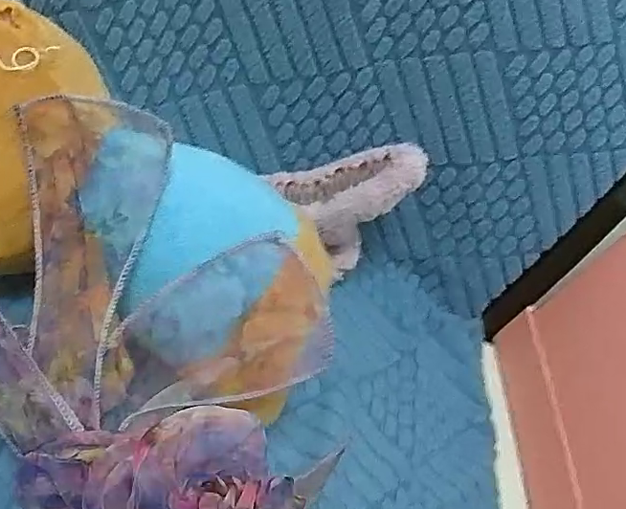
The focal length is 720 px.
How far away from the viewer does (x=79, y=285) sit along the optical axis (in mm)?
216

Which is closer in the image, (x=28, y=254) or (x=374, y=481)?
(x=28, y=254)

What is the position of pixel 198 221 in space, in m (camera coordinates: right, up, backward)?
(-0.038, 0.011, -0.238)

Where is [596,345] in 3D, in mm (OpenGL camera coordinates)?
(166, -47, -391)

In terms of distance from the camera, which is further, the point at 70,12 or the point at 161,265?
the point at 70,12

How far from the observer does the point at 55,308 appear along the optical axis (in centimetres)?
21.4

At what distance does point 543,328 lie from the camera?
0.433 meters

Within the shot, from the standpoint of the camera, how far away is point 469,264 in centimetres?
42.6

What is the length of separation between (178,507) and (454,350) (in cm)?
31.7

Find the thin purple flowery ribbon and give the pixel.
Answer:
(129, 382)

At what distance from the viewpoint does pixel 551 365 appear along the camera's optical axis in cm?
41.4

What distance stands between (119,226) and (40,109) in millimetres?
47

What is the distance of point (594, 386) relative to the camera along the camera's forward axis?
37.9 centimetres

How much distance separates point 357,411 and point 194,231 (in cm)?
14.2

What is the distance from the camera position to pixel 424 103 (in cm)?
37.4

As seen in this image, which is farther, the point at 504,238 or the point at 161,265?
the point at 504,238

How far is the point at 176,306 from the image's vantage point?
0.222 metres

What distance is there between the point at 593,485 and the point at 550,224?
14.9cm
